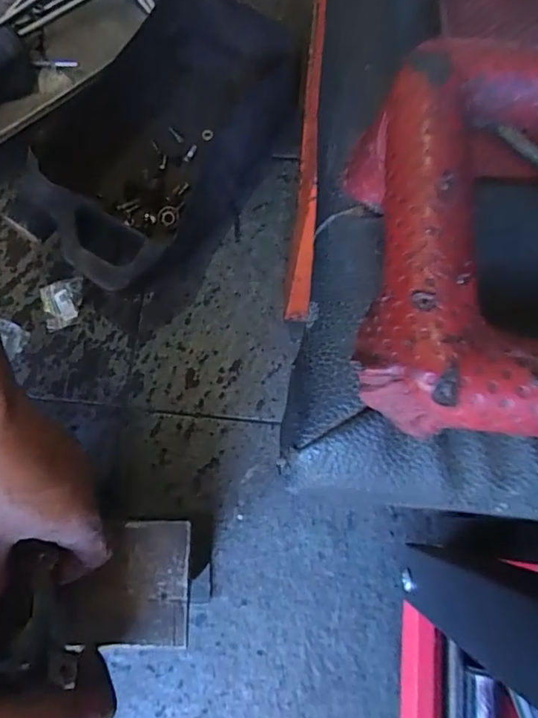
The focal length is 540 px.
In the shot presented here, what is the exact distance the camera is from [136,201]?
22.15 inches

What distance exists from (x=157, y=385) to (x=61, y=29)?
45.9cm

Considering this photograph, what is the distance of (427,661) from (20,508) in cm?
33.5

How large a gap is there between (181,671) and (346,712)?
14.1cm

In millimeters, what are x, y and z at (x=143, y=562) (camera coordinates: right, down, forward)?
(-83, 131, 373)

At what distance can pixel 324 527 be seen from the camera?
0.521 meters

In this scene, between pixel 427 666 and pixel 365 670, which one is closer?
pixel 427 666

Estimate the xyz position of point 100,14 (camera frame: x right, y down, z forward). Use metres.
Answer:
(-0.209, -0.428, 0.612)

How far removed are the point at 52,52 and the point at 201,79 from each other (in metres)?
0.189

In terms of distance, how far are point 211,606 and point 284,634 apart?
0.067m

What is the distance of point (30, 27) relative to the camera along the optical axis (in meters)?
0.602

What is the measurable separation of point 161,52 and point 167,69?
0.019m

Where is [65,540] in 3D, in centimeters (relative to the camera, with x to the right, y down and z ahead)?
(-11.3, 9.8, 31.0)

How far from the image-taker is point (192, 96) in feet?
1.912

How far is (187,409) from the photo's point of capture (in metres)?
0.539

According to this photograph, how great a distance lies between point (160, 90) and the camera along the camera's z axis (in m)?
0.588

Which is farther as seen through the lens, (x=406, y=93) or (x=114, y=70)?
(x=114, y=70)

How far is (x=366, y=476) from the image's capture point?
0.167m

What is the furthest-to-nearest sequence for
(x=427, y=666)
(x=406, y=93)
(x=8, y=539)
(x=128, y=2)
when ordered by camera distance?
(x=128, y=2), (x=427, y=666), (x=8, y=539), (x=406, y=93)

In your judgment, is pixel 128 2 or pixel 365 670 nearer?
pixel 365 670

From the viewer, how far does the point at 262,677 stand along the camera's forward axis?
49.8 cm

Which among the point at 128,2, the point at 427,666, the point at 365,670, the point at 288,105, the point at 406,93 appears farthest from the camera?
the point at 128,2

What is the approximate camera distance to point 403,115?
0.137 m
